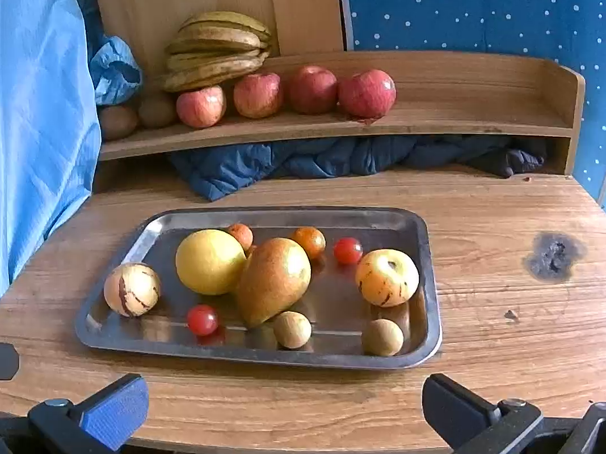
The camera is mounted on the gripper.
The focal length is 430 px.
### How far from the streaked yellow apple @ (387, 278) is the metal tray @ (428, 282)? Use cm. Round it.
About 5 centimeters.

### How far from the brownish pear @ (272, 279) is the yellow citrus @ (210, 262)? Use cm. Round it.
About 6 centimeters.

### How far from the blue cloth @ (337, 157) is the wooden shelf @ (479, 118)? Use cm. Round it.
About 19 centimeters.

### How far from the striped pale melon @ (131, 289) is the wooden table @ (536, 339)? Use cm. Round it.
About 33 centimeters.

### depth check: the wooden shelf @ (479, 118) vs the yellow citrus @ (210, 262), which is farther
The wooden shelf is deeper.

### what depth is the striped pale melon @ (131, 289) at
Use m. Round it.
Its depth is about 0.34 meters.

